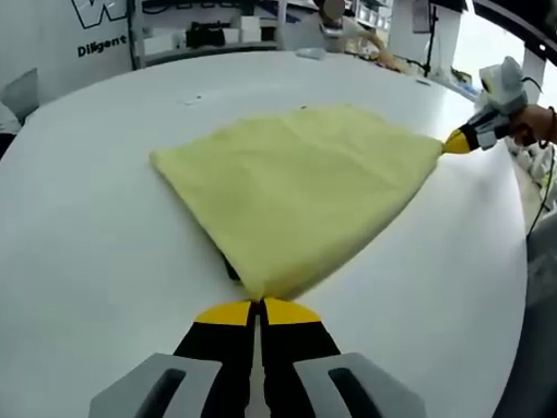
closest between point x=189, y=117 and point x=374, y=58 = Point x=189, y=117
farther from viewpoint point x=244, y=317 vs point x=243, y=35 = Point x=243, y=35
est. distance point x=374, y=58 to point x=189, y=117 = 151.6 cm
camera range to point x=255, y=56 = 83.2 cm
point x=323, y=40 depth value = 131.2 cm
